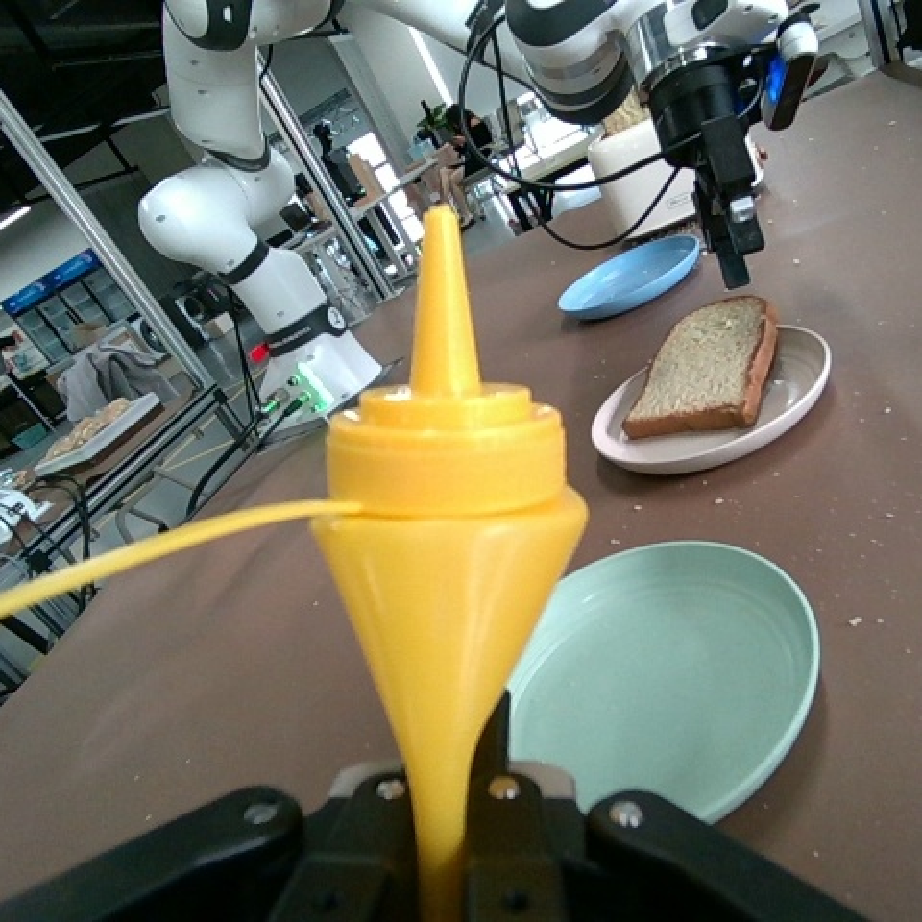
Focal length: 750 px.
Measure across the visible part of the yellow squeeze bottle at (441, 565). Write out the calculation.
Actual size ≈ 3.9 cm
Opposite edges: (343, 593), (583, 526)
Apparent size = √((583 - 343)² + (593 - 526)²) = 249 px
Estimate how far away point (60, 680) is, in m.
0.78
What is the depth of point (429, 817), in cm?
11.2
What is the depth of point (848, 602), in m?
0.39
